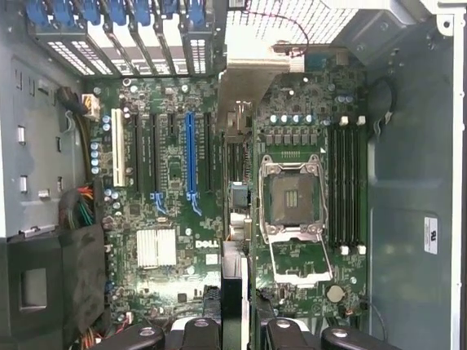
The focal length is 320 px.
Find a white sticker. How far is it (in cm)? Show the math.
Location: (430, 222)
Endpoints: (430, 253), (431, 218)
Size in the image = sqrt((431 - 430)^2 + (253 - 218)^2) = 35 px
True size: about 3.0 cm
Depth = focal length * true size / size in the image = 320 * 3.0 / 35 = 27.4 cm
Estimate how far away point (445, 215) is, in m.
0.254
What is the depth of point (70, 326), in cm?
27.4
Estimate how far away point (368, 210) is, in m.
0.376
